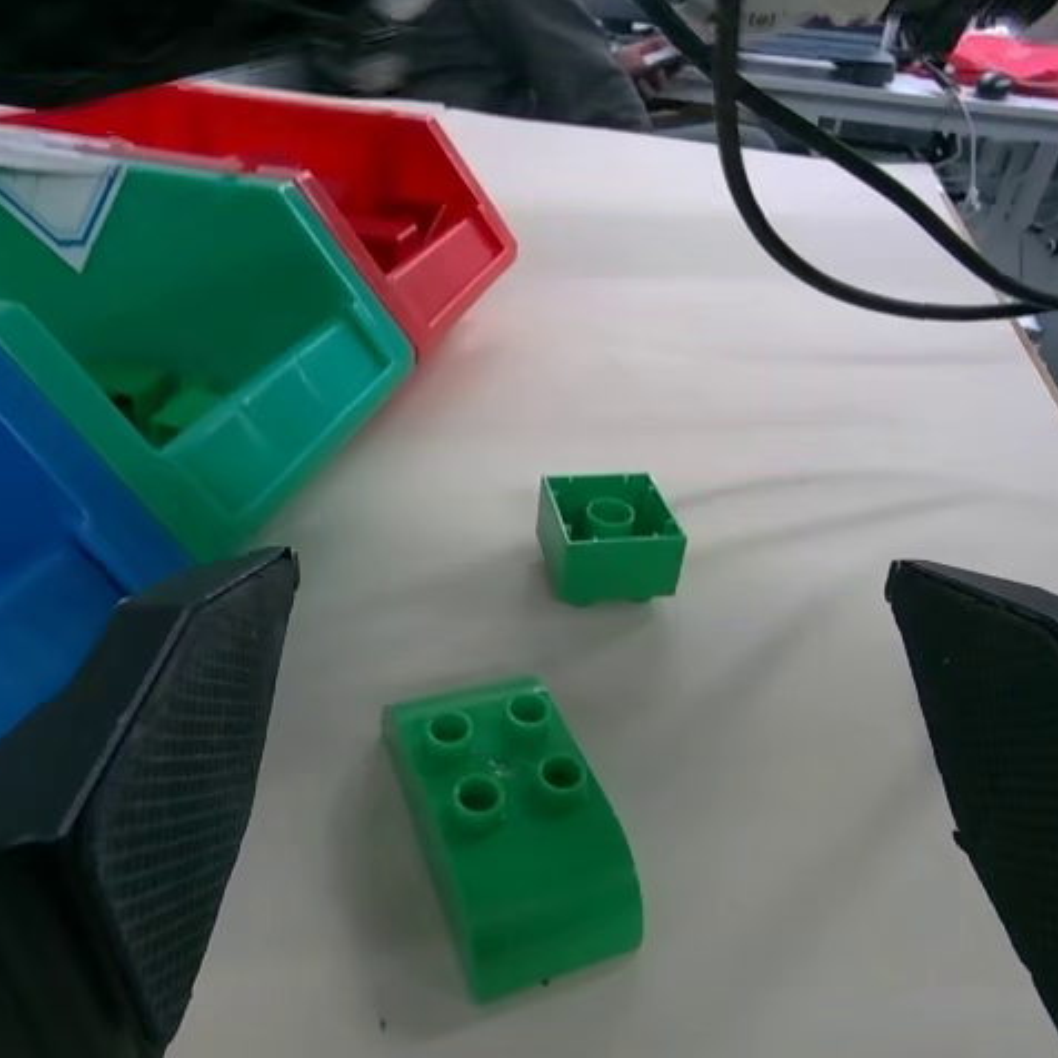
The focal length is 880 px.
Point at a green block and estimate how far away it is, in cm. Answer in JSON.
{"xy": [516, 823], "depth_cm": 14.1}
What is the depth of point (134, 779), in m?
0.06
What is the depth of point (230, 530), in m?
0.18
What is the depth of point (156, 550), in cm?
15.6
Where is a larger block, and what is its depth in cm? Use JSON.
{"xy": [7, 503], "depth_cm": 14.9}
